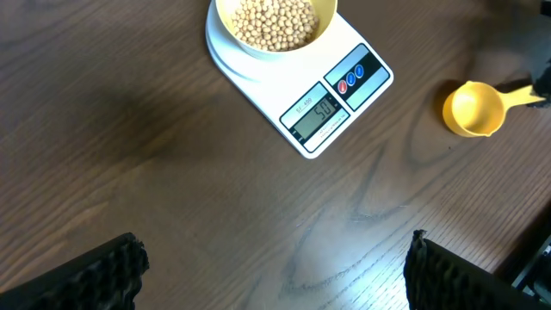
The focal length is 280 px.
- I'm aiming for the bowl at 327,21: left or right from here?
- Right
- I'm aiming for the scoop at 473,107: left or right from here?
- Right
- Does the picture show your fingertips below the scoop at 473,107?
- Yes
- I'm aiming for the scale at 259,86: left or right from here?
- Left
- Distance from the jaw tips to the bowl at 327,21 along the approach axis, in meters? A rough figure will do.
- 0.24 meters
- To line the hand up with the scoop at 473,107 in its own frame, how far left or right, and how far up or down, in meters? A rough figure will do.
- Right 0.25 meters, down 0.03 meters
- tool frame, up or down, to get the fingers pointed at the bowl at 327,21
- Up
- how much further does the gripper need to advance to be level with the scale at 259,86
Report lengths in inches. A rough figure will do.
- 10 inches
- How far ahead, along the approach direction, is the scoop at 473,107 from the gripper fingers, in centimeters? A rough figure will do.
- 28 centimeters
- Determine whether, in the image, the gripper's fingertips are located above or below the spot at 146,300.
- Above
